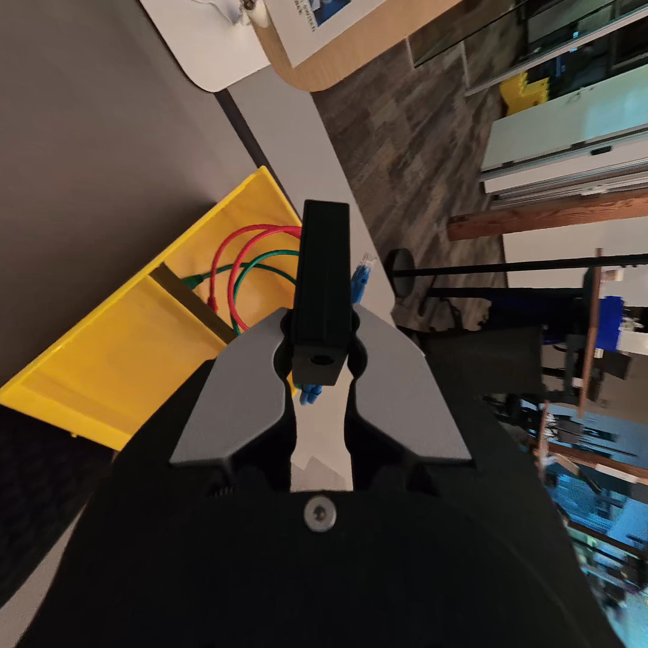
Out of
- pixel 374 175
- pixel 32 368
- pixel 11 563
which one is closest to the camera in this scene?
pixel 32 368

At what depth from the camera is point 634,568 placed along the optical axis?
3.978 m

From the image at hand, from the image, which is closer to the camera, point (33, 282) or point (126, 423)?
point (33, 282)

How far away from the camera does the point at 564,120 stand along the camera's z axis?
3131 mm

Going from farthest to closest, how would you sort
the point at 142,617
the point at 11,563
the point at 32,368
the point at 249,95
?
the point at 249,95 > the point at 11,563 > the point at 32,368 > the point at 142,617

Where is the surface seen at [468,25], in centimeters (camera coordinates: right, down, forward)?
(122.0, -250.9, 228.8)

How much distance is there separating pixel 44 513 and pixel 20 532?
17mm

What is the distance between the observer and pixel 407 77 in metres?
2.026

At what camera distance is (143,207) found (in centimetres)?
29.5

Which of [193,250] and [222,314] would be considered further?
[222,314]

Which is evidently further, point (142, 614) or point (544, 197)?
point (544, 197)

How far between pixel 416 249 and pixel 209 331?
2307mm

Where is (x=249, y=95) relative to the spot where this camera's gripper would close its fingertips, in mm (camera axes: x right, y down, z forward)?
(-100, -307, 227)

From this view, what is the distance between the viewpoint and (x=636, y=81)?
286.1 centimetres

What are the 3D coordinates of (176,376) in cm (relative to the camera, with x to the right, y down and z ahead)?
(-18.1, 6.4, 33.4)

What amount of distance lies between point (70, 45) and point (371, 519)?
41.9 cm

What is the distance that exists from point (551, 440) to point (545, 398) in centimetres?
217.4

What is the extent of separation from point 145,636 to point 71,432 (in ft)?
0.892

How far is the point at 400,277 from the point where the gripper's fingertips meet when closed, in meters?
1.988

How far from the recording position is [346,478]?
666 mm

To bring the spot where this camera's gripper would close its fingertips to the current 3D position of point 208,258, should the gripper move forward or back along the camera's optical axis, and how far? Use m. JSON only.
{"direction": "forward", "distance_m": 0.203}

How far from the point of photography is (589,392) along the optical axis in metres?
2.214

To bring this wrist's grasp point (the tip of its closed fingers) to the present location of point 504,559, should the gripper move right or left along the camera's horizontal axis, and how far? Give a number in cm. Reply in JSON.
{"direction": "right", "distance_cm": 3.1}

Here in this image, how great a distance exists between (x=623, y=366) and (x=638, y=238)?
115.66 inches

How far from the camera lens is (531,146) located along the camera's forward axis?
10.573 feet

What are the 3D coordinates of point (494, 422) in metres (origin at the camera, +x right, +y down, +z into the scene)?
(0.045, 0.026, 0.071)

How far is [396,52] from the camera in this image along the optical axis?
6.198ft
